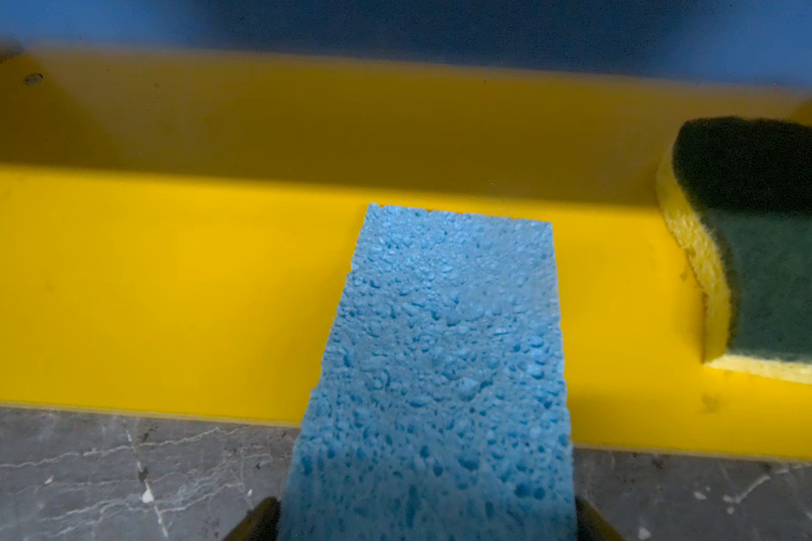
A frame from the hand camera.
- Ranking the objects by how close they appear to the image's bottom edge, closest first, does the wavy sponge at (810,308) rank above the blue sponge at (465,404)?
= no
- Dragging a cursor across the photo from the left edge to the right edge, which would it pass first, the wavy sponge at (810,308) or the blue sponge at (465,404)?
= the blue sponge
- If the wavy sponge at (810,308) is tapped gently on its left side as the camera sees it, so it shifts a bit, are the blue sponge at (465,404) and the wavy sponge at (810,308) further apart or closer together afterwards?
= further apart
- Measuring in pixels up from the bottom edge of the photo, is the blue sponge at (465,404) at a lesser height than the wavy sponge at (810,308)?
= yes
